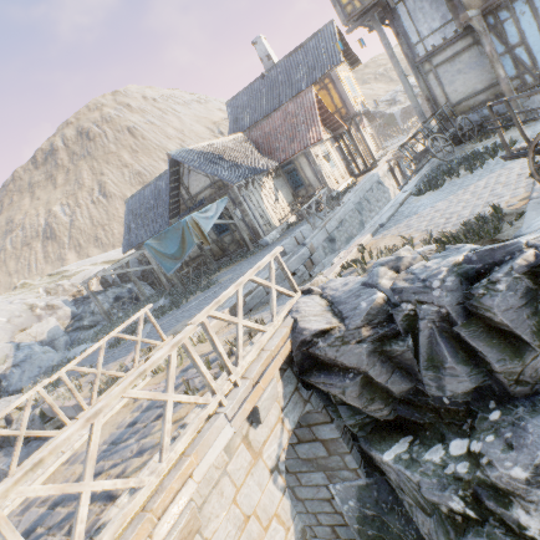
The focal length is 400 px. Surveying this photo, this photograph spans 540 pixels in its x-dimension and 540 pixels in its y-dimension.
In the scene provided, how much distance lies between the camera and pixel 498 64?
42.1 feet

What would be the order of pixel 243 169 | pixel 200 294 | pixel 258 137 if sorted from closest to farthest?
pixel 200 294, pixel 243 169, pixel 258 137

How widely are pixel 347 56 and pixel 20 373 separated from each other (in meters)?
27.8

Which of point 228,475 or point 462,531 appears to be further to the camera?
point 462,531

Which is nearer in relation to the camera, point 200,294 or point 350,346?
point 350,346

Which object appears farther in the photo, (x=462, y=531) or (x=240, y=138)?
(x=240, y=138)

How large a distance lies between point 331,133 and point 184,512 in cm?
2451

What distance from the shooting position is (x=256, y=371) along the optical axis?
612 cm

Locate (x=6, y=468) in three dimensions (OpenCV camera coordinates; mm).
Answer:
(-8055, 6041, 12648)

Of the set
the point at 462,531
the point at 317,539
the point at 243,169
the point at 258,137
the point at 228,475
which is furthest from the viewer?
the point at 258,137

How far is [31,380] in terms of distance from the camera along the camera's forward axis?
1795 cm

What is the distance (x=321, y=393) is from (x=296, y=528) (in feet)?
7.09

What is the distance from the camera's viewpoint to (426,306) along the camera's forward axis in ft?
19.6

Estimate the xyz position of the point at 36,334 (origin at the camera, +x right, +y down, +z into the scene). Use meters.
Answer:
(-13.63, 3.68, 23.71)

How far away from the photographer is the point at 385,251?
7.95 m

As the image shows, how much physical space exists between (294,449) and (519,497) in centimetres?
437

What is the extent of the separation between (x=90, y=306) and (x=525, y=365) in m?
25.5

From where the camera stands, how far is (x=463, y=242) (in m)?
6.53

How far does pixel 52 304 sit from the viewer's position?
26.7 m

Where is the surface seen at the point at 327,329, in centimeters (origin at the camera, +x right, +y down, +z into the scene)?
(97, 97, 671)

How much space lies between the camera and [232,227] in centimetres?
2073

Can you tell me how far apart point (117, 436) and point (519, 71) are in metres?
15.7

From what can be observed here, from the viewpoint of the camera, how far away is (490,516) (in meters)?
5.70
